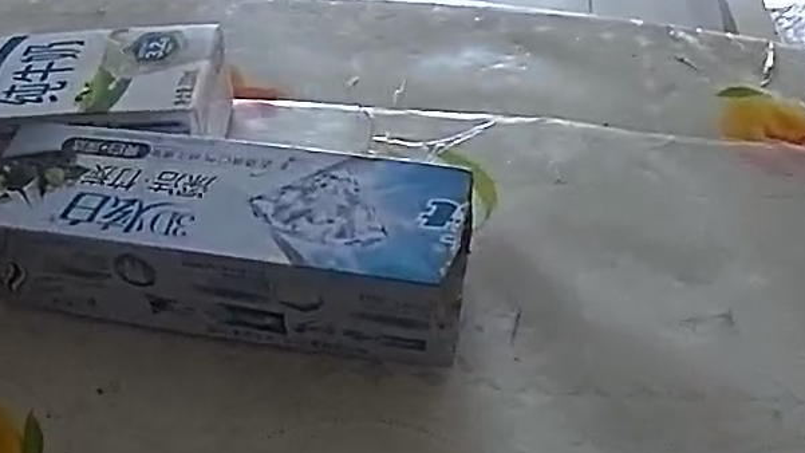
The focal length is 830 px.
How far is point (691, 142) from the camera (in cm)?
29.7
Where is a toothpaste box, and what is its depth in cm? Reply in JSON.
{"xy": [240, 240], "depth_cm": 21.4}
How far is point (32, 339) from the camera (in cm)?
23.7
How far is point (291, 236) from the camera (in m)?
0.215
